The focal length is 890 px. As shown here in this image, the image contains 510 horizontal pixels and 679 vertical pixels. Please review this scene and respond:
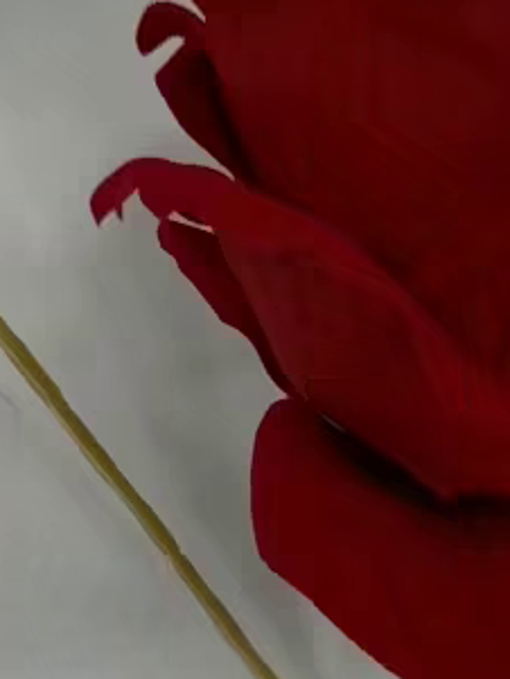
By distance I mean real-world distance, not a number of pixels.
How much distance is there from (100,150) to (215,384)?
0.136ft

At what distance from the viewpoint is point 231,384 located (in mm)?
143

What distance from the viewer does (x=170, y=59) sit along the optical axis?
0.141m

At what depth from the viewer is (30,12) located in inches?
5.63

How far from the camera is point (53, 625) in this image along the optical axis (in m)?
0.151

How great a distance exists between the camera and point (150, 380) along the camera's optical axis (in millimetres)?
145

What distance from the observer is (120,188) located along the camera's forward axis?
0.143m

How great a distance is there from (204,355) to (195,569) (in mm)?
36

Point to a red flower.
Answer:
(479,323)

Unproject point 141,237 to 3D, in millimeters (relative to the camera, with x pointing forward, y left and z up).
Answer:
(143, 18, 16)

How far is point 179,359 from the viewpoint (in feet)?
0.473

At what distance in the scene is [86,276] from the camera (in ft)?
0.476

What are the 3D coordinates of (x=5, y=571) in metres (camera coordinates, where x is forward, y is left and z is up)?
(0.151, 0.043, -0.040)
